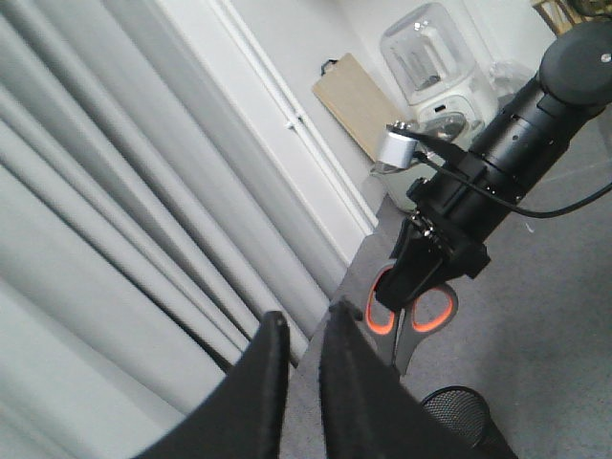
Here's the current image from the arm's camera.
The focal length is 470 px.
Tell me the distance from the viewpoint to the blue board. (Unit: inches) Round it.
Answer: No blue board in view
Let me know the depth of the wooden board. (Unit: inches) Round it.
Answer: 52 inches
